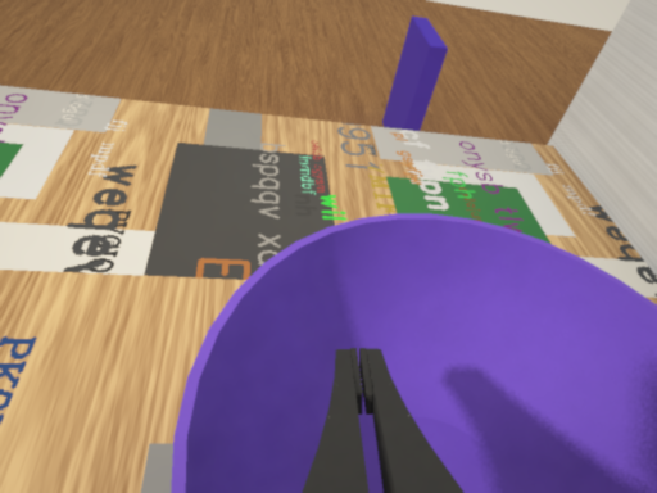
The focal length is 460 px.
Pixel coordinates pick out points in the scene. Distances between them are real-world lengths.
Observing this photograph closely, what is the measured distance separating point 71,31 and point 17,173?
268.1 cm

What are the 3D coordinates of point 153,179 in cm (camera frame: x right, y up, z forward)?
(-10.7, 4.1, 28.3)

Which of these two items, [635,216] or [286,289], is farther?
[635,216]

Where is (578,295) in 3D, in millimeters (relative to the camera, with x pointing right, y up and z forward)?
(100, -20, 186)

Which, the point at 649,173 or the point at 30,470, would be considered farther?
the point at 649,173

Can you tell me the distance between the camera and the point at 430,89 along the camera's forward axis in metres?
1.850

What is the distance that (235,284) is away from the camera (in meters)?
0.235

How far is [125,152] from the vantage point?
297 mm

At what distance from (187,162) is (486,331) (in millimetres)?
210

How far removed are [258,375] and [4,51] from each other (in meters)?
2.662

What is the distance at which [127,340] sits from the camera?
0.202m

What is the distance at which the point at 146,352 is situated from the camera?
20.0 centimetres

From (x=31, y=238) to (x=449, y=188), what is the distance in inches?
10.24

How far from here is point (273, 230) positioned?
0.269 metres

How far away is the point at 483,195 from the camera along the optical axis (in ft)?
1.091

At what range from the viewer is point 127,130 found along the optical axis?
315mm

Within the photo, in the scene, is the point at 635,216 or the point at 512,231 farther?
the point at 635,216
